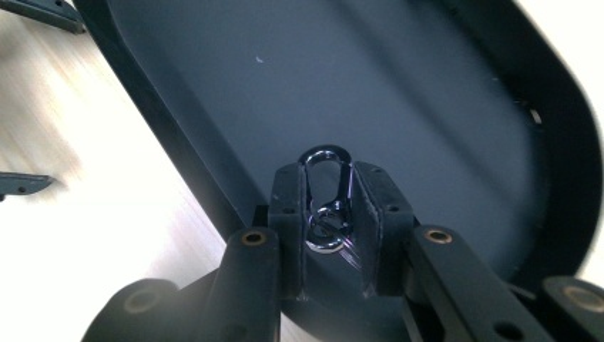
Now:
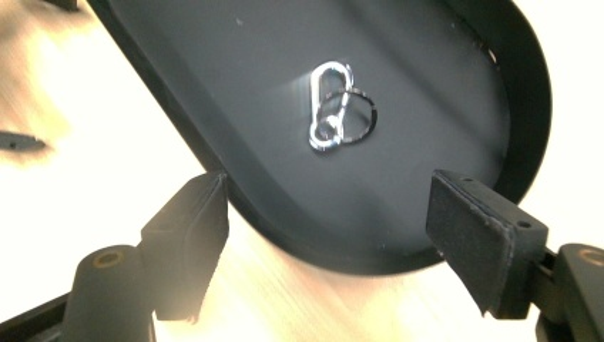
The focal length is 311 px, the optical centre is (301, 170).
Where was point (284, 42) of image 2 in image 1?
[307, 85]
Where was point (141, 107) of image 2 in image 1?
[152, 147]
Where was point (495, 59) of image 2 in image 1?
[538, 119]
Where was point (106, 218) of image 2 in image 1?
[117, 264]
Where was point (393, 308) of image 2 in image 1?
out of view
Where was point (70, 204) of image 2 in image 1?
[79, 247]
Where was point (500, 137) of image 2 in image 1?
[535, 206]
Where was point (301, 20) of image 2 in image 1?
[327, 62]
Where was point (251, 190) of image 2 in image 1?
hidden
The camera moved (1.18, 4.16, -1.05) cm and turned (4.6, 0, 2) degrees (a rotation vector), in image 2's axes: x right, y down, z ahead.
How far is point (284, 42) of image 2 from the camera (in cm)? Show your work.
Match in image 1: (307, 85)
Lens distortion: small
Without the rotation = (307, 85) rotated by (-4.6, 0, -2) degrees = (304, 111)
Parallax in y = 111 - 42 = 69 px
Pixels from centre = 111 - 170 = -59 px
Depth = (focal length * move down - pixels from centre * move ahead) / parallax = (311 * 4.16 - (-59) * (-1.05)) / 69 = (1293.76 - 61.95) / 69 = 1231.81 / 69 = 17.9 cm
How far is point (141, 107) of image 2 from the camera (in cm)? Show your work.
Match in image 1: (152, 147)
Lens distortion: small
Without the rotation = (152, 147) rotated by (-4.6, 0, -2) degrees = (152, 177)
Parallax in y = 177 - 107 = 70 px
Pixels from centre = 177 - 170 = 7 px
Depth = (focal length * move down - pixels from centre * move ahead) / parallax = (311 * 4.16 - 7 * (-1.05)) / 70 = (1293.76 - (-7.35)) / 70 = 1301.11 / 70 = 18.6 cm
